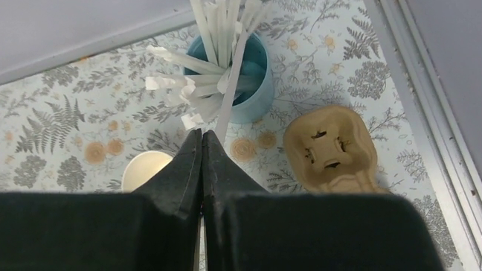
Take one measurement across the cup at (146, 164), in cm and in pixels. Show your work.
Real size: about 7.0 cm
Endpoints: (121, 185), (161, 152)
Size in pixels = sqrt((161 - 121)^2 + (185 - 152)^2) = 52 px
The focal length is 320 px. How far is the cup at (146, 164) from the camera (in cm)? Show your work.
Depth = focal length * real size / size in pixels = 320 * 7.0 / 52 = 43.1 cm
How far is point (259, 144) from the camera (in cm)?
50.5
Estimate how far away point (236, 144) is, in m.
0.513
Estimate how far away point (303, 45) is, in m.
0.519
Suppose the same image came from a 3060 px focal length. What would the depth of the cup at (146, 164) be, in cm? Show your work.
Depth = focal length * real size / size in pixels = 3060 * 7.0 / 52 = 411.9 cm
